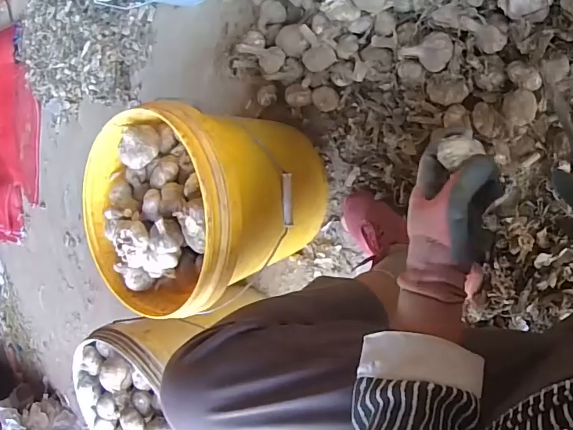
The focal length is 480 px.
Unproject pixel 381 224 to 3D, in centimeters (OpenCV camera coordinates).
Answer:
(14.4, 1.4, 71.4)

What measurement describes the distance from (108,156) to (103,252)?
0.15m

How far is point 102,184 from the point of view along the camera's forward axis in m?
0.74

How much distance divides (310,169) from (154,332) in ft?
1.20

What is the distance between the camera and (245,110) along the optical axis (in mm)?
930

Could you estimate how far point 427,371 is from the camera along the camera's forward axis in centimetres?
38.4

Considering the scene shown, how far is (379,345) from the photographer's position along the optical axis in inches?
16.48

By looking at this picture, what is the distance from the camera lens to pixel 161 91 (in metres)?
1.09

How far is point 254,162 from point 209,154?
7.6cm

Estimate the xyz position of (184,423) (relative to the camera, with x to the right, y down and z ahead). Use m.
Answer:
(-0.118, 0.206, 0.459)

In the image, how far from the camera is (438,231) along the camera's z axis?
0.41m

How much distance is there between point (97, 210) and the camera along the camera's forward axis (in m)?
0.74

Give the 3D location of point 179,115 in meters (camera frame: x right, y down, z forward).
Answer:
(-0.144, -0.127, 0.604)

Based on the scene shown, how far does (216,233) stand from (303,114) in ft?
1.15

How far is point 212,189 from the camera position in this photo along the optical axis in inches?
22.73

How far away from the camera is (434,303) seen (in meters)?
0.41
